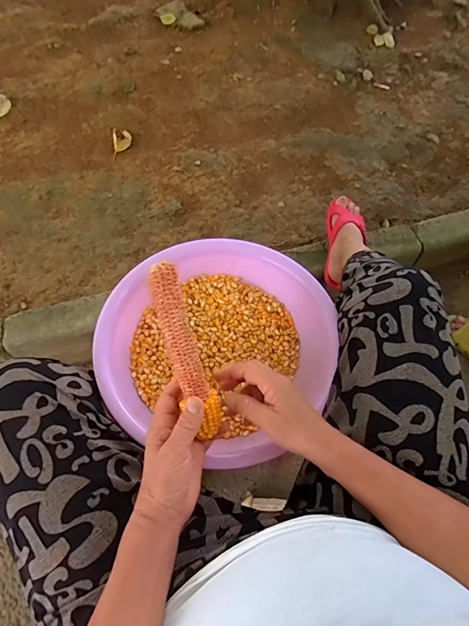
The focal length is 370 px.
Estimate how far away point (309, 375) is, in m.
0.50
